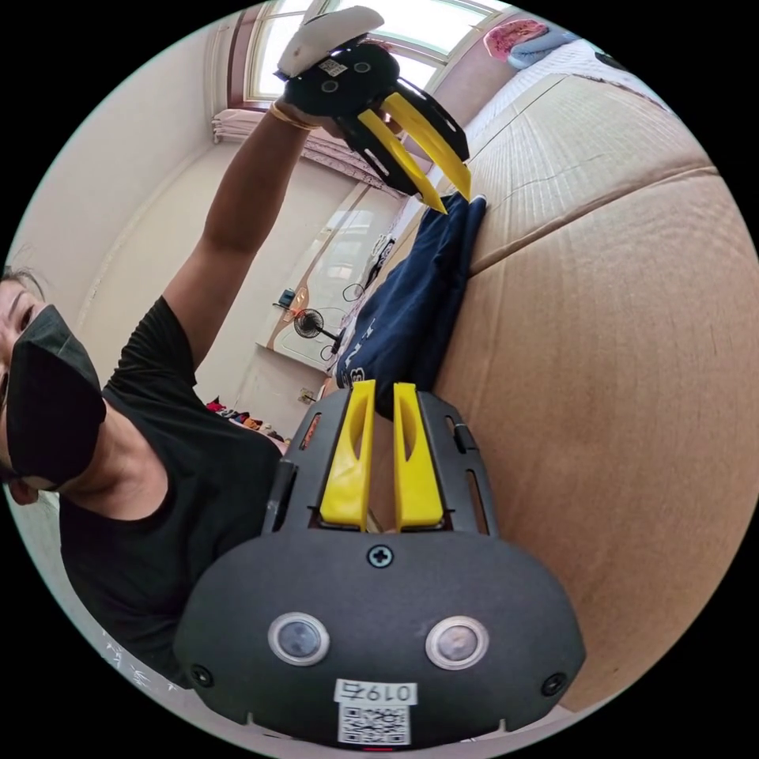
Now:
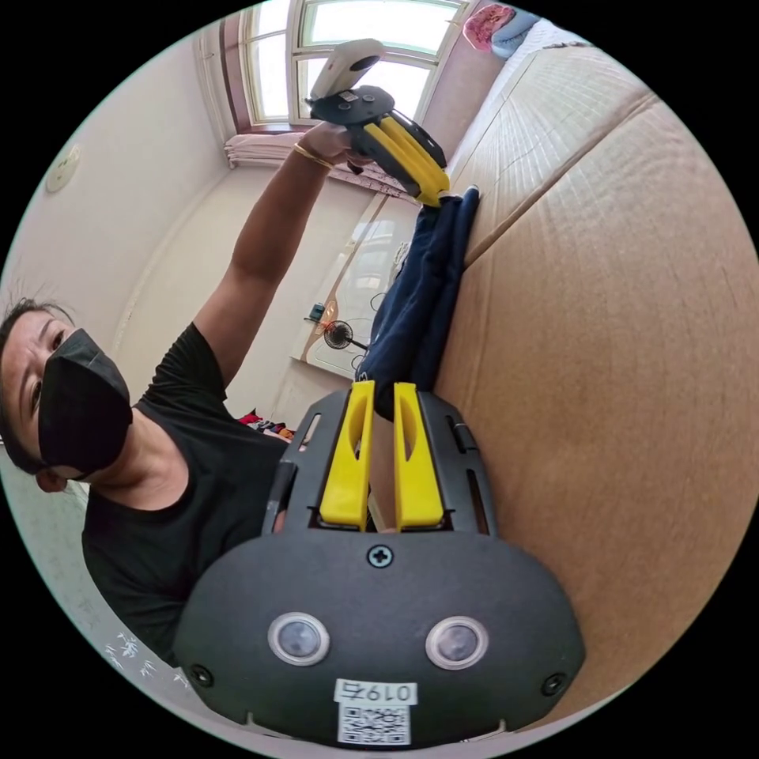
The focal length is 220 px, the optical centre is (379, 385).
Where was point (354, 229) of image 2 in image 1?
[332, 216]
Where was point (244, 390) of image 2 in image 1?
[212, 377]
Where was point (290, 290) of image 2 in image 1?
[261, 274]
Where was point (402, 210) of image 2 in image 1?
[382, 202]
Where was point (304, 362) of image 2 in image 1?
[271, 349]
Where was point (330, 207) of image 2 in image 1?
[309, 191]
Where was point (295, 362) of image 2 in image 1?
[261, 349]
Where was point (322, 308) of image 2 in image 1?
[292, 294]
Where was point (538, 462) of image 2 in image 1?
[554, 456]
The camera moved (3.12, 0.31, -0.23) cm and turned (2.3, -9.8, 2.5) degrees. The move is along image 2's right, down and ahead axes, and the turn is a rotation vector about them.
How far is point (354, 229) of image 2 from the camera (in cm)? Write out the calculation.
In image 1: (332, 216)
Lens distortion: too large to triangulate
Depth ≈ 170.2 cm
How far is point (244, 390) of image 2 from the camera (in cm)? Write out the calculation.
In image 1: (212, 377)
Lens distortion: too large to triangulate
Depth ≈ 152.8 cm
